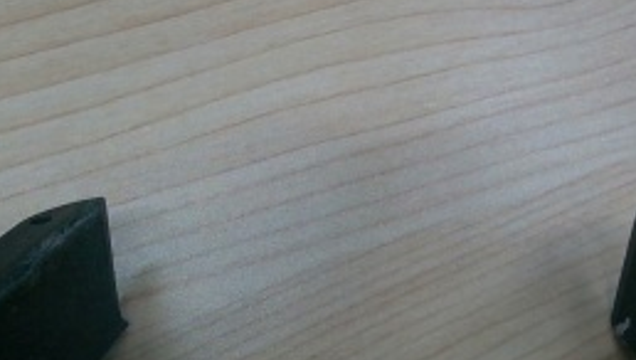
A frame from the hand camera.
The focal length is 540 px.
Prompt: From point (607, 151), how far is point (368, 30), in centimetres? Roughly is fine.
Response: 6

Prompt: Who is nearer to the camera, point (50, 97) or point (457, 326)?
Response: point (457, 326)

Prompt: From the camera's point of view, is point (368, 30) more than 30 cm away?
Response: no

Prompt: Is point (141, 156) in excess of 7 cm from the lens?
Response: yes

